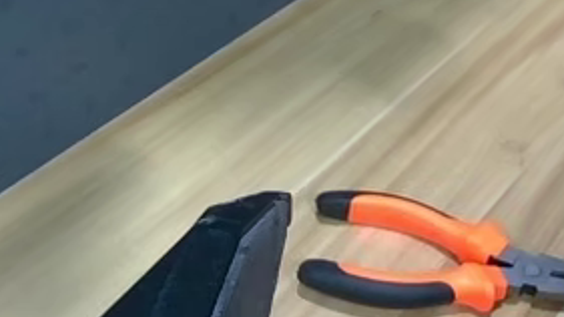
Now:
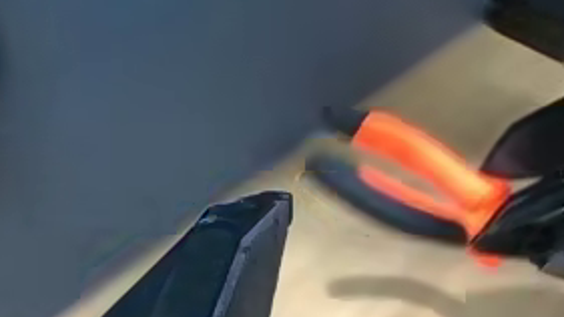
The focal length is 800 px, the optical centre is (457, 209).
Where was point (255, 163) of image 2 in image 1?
[125, 94]
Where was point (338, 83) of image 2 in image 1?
[218, 5]
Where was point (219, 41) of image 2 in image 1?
out of view
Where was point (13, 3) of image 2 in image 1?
out of view
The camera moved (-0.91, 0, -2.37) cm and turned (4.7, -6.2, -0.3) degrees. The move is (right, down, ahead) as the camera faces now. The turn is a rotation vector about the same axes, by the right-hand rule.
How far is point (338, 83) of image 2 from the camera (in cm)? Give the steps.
In image 1: (218, 5)
Lens distortion: small
Corrected for the turn = (218, 5) rotated by (-4.7, 6.2, 0.3) degrees = (314, 77)
Parallax in x = 314 - 338 = -24 px
Pixels from centre = 314 - 457 = -143 px
Depth = (focal length * move right - pixels from centre * move ahead) / parallax = (800 * (-0.91) - (-143) * (-2.37)) / (-24) = (-728 - 338.91) / (-24) = -1066.91 / (-24) = 44.5 cm
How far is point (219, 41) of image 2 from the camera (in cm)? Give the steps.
In image 1: out of view, so can't triangulate
Depth by eye: about 35.9 cm
